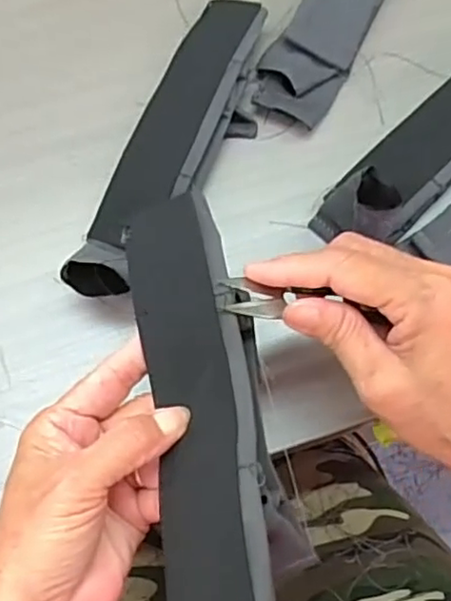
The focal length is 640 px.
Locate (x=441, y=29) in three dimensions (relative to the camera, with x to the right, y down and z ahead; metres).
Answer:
(0.144, -0.180, 0.443)

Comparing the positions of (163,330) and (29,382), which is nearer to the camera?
(163,330)

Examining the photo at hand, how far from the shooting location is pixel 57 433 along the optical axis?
275mm

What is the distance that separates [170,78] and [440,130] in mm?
168

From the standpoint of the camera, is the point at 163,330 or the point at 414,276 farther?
the point at 163,330

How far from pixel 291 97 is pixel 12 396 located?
0.819 ft

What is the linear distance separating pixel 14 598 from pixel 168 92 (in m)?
0.297

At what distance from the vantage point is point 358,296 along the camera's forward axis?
0.266 metres

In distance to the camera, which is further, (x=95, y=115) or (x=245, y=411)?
(x=95, y=115)

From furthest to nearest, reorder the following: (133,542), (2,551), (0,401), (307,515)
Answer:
(307,515)
(0,401)
(133,542)
(2,551)

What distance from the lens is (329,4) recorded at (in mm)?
427

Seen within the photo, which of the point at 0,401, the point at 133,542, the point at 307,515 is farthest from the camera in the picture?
the point at 307,515

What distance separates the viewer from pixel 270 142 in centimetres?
41.4

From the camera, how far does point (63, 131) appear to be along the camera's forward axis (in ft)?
1.351

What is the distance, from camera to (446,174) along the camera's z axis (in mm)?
389

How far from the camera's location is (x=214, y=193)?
0.397 meters

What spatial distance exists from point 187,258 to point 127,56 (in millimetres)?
196

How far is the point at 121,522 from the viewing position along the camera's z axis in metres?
0.278

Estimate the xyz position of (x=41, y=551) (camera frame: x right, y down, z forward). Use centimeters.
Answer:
(-7.2, 9.8, 24.0)

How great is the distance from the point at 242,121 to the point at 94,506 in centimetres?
26.2

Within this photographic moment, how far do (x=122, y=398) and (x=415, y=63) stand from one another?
299mm

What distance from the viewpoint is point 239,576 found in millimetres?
231

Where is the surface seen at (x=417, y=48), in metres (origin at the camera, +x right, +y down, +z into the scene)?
(0.126, -0.165, 0.435)
